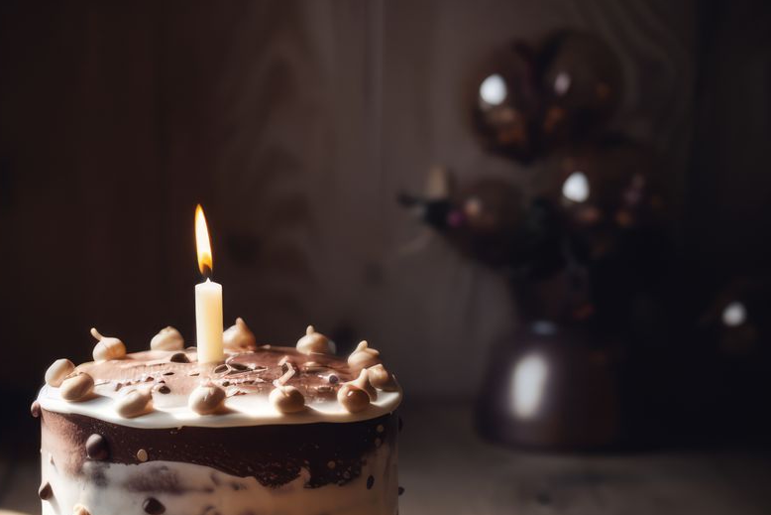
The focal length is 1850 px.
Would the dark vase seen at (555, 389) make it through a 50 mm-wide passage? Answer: No.
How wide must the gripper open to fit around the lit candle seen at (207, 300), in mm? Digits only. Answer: 11
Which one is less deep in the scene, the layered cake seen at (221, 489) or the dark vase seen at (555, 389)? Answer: layered cake
